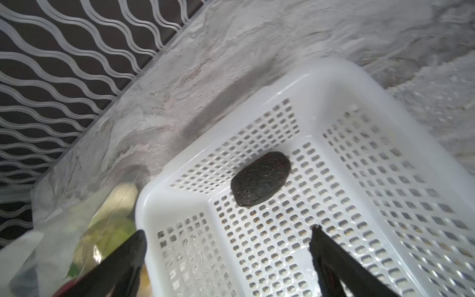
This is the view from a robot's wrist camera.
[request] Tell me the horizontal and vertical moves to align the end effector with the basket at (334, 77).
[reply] Adjust 8.7 cm to the right and 7.2 cm up.
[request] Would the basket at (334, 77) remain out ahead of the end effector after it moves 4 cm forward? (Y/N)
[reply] Y
